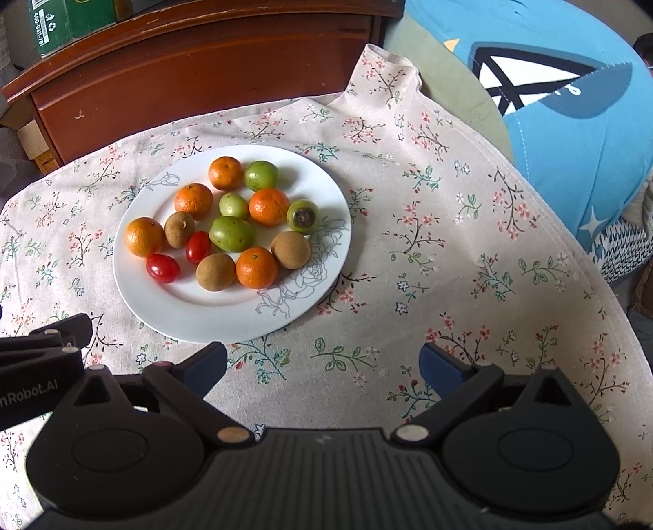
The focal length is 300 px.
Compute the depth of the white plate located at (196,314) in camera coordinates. 0.197 m.
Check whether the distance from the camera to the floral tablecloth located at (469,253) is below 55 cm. Yes.
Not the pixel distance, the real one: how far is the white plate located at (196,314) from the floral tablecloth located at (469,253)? 0.230 m.
